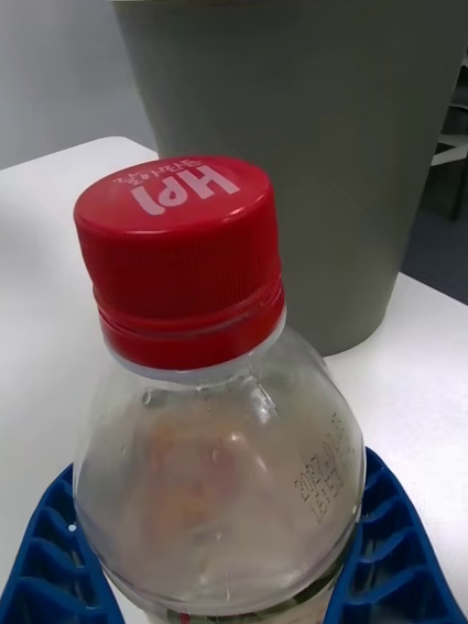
1. In three-dimensional space, how far apart are the point at x=143, y=31 and the point at x=371, y=286? I need it in centimetres. Leave out the unit.
19.9
2. The point at x=54, y=414 vs the point at x=290, y=24, which is nearer the lens?
point at x=290, y=24
3. From this vantage point, how far off is the point at x=384, y=69? I need it in centimetres. Leave out the unit.
18.4
4. What's the distance from my viewpoint to the point at x=250, y=503? I need it in centimetres. Leave out the unit.
8.8
5. In this photo, does the point at x=371, y=286 lie less than 18 centimetres from the point the shot was taken from? (yes/no)
no
6. How far off is the point at x=143, y=31 from whoever took this picture? I need it in centimetres. Leave out the unit.
19.9
7. Kindly provide the distance between the point at x=250, y=503 and the point at x=240, y=127. I need it in centimetres. Leave out the unit.
17.3
8. Range to the point at x=240, y=127? I need it in centimetres. Leave out the unit.
20.6
